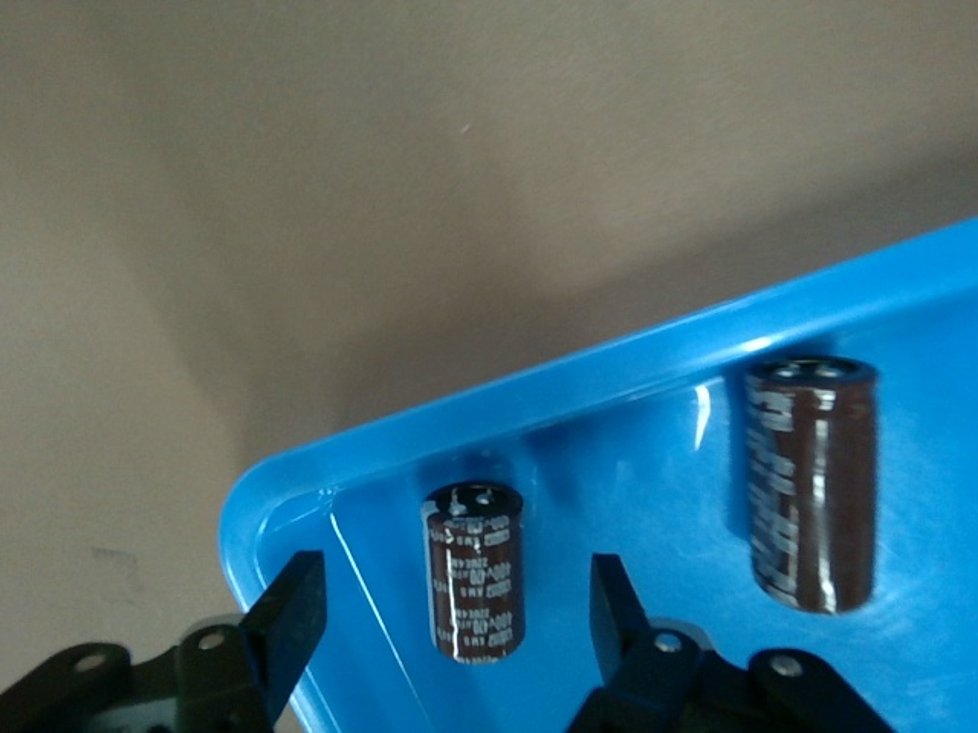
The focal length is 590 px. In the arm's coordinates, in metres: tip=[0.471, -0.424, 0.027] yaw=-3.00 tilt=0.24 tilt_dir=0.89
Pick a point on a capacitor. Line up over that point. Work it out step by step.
Capacitor: at (474, 568)
Going straight down, the gripper lands at: (460, 587)
Error right in the image ≈ 0.004 m
Error up in the image ≈ 0.007 m
Image right, in the arm's axes = (cos(yaw), sin(yaw)) = (cos(-3.00), sin(-3.00)) = (-0.990, -0.141)
Image up, in the arm's axes = (-sin(yaw), cos(yaw)) = (0.141, -0.990)
Move = error right · image right + error up · image up = 0.004 · (-0.990, -0.141) + 0.007 · (0.141, -0.990) = (-0.003, -0.007) m
New position = tip + move = (0.471, -0.424) + (-0.003, -0.007) = (0.468, -0.431) m
Distance to move = √((-0.003)² + (-0.007)²) = 0.008 m
Lined up already (within 0.02 m)? 0.008 < 0.02, so yes
